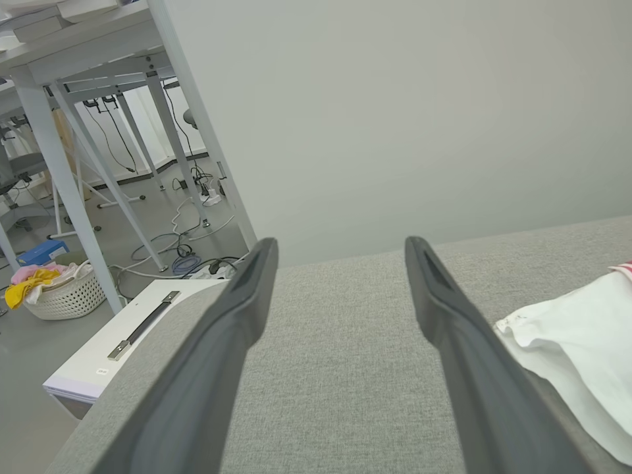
how far away is the spot at [583, 20] from the camera in this shot
It's roughly 40.2 cm from the lens.
how far away is the spot at [232, 173] from the camera in this shot
It's roughly 61.4 cm from the lens.
how far away is the laundry basket at [60, 297] from the camera in this shot
It's roughly 107.7 cm from the lens.
how far away is the spot at [364, 102] from the camera in this shot
It's roughly 50.7 cm from the lens.
how far away is the spot at [12, 355] from the camera in this shot
It's roughly 108.9 cm from the lens.
how far away is the spot at [319, 174] from the camera in this shot
It's roughly 58.7 cm from the lens.
